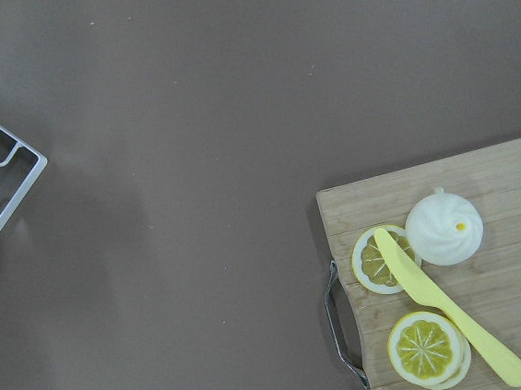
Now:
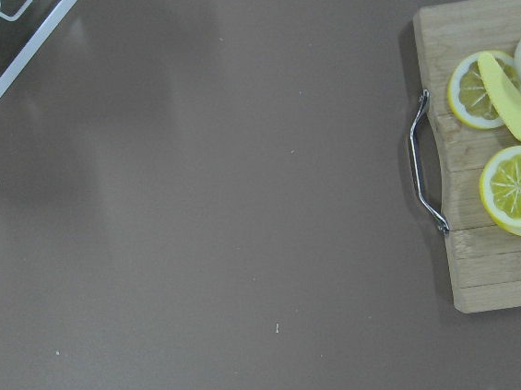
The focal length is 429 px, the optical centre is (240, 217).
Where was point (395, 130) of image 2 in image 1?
[313, 295]
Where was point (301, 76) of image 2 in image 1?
[224, 253]
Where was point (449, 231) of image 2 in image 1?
[370, 389]
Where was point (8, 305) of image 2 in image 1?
out of view
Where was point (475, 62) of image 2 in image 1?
[372, 236]
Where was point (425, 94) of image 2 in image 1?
[333, 265]
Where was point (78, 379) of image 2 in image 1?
out of view
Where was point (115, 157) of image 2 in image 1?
[65, 341]
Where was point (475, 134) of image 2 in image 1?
[381, 298]
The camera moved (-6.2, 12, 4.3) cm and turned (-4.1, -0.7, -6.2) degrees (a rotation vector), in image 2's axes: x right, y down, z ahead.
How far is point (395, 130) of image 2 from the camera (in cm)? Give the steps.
In image 1: (313, 295)
Lens distortion: small
With the camera's turn undone = (313, 295) rotated by (4.1, 0.7, 6.2) degrees = (310, 271)
Shift in y = 271 - 130 = 141 px
Pixels from centre = 271 - 217 = 54 px
Depth = (focal length * move down - pixels from centre * move ahead) / shift = (429 * 12 - 54 * 4.3) / 141 = (5148 - 232.2) / 141 = 4915.8 / 141 = 34.9 cm
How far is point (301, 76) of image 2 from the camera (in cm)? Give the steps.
In image 1: (224, 253)
Lens distortion: small
With the camera's turn undone = (224, 253) rotated by (4.1, 0.7, 6.2) degrees = (227, 221)
Shift in y = 221 - 76 = 145 px
Pixels from centre = 221 - 217 = 4 px
Depth = (focal length * move down - pixels from centre * move ahead) / shift = (429 * 12 - 4 * 4.3) / 145 = (5148 - 17.2) / 145 = 5130.8 / 145 = 35.4 cm
